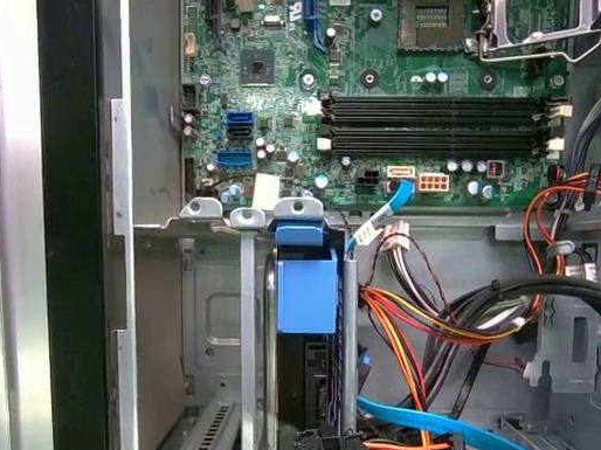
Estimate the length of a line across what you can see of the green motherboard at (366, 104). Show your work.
Actual span ≈ 22.4 cm
Edge pixels: (184, 104), (550, 104)
Apparent span = 550 - 184 = 366 px
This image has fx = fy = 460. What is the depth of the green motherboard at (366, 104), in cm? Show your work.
Depth = focal length × actual span / apparent span = 460 × 22.4 / 366 = 28.2 cm
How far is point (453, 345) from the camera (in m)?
0.265
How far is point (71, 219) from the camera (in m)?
0.147
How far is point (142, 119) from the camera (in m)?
0.228
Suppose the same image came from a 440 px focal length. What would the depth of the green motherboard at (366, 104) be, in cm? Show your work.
Depth = focal length × actual span / apparent span = 440 × 22.4 / 366 = 26.9 cm
